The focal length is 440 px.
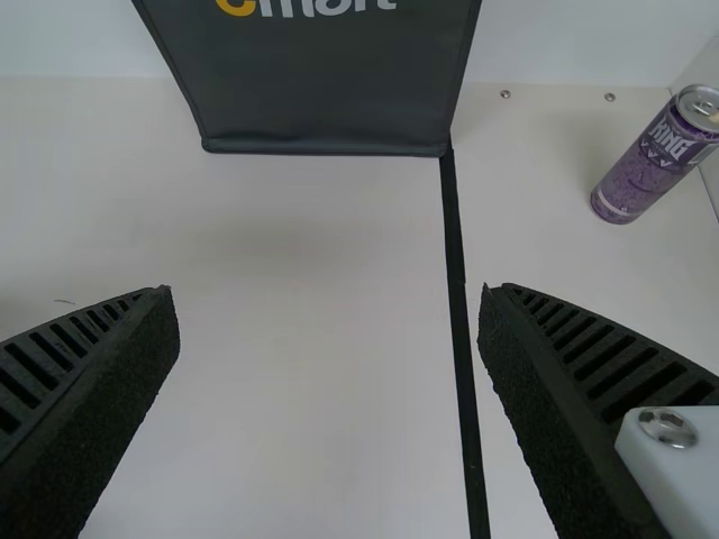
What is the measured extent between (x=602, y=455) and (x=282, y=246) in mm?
440

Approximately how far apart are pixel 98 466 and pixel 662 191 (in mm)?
515

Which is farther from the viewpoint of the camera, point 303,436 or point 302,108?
point 302,108

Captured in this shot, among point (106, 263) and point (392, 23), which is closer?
point (392, 23)

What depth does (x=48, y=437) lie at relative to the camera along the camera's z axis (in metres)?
0.067

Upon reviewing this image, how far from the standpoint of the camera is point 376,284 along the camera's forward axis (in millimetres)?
467

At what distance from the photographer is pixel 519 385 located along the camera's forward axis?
90mm

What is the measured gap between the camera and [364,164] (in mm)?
532

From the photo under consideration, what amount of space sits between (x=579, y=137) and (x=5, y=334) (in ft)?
2.252

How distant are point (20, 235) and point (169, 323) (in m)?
0.505

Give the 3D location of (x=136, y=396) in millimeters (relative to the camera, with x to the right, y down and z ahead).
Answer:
(-47, 27, 92)

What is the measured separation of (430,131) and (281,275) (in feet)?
0.779

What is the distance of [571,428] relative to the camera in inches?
2.72

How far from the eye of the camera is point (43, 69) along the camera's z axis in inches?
22.69

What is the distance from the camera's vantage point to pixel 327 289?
1.522ft

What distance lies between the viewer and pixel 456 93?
0.464 metres

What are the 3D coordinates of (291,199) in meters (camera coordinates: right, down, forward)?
(-0.079, -0.080, 0.509)

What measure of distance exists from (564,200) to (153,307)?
1.678 feet

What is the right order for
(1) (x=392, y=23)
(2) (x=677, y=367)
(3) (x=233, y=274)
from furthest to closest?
1. (3) (x=233, y=274)
2. (1) (x=392, y=23)
3. (2) (x=677, y=367)

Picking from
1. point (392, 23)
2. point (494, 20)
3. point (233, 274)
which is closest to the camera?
point (392, 23)

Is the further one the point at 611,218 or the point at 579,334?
the point at 611,218

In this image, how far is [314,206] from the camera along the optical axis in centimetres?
50.6

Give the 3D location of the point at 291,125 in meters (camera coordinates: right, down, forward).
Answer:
(-0.078, -0.164, 0.502)
